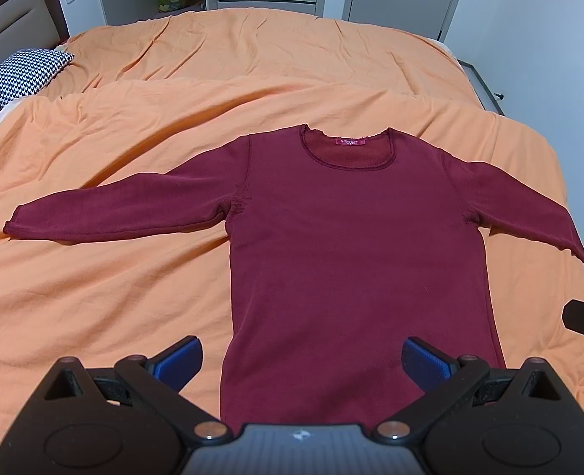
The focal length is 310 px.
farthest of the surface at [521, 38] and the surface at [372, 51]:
The surface at [521, 38]
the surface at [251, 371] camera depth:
13.2 inches
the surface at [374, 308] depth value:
15.2 inches
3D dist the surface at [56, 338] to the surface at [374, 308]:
17.0 inches
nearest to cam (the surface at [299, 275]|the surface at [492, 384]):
The surface at [492, 384]
